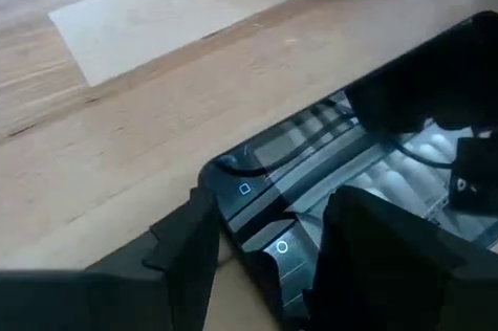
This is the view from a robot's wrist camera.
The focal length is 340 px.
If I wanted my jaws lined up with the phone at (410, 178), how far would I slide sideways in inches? 1.9 inches right
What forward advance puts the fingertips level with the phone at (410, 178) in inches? 0.7 inches
